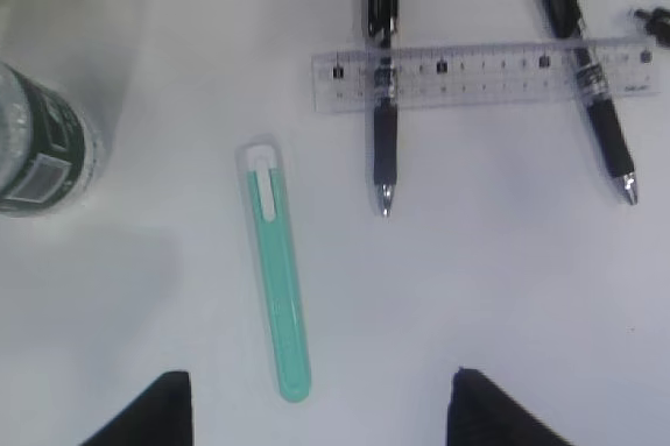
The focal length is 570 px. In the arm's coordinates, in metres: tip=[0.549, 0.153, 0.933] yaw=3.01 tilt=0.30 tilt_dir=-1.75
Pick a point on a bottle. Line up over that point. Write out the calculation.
Bottle: at (18, 151)
Spot straight below the gripper: (310, 302)
Gap right in the image ~ -0.099 m
Gap up in the image ~ 0.062 m
Image right, in the arm's axes = (cos(yaw), sin(yaw)) = (cos(3.01), sin(3.01)) = (-0.991, 0.131)
Image up, in the arm's axes = (-sin(yaw), cos(yaw)) = (-0.131, -0.991)
Move = gap right * image right + gap up * image up = -0.099 * (-0.991, 0.131) + 0.062 * (-0.131, -0.991) = (0.090, -0.074) m
Goal = tip + move = (0.549, 0.153) + (0.090, -0.074) = (0.639, 0.079) m
Length of the move = sqrt(0.090**2 + (-0.074)**2) = 0.117 m
Lined up before the move (within 0.02 m)? 0.117 >= 0.02, so no
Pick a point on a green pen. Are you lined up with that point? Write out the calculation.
Green pen: at (266, 183)
Spot straight below the gripper: (310, 302)
Gap right in the image ~ -0.022 m
Gap up in the image ~ 0.059 m
Image right, in the arm's axes = (cos(yaw), sin(yaw)) = (cos(3.01), sin(3.01)) = (-0.991, 0.131)
Image up, in the arm's axes = (-sin(yaw), cos(yaw)) = (-0.131, -0.991)
Move = gap right * image right + gap up * image up = -0.022 * (-0.991, 0.131) + 0.059 * (-0.131, -0.991) = (0.014, -0.061) m
Goal = tip + move = (0.549, 0.153) + (0.014, -0.061) = (0.563, 0.092) m
Length of the move = sqrt(0.014**2 + (-0.061)**2) = 0.063 m
Lined up (within 0.02 m)? 0.063 >= 0.02, so no
